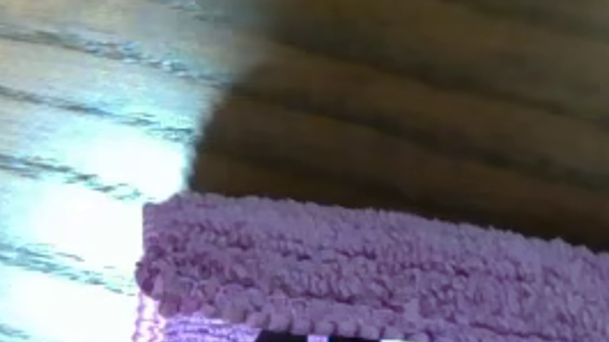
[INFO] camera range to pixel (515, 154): 0.115 metres.
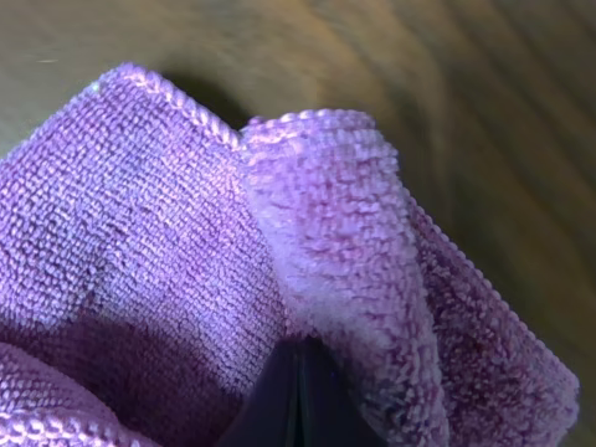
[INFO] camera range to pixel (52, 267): 0.090 metres.
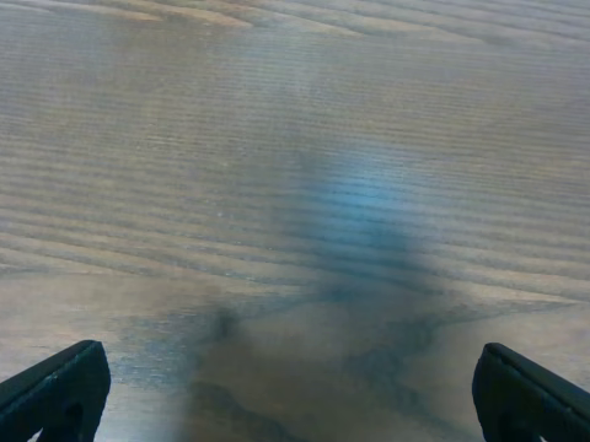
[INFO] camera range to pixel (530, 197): 0.219 metres.
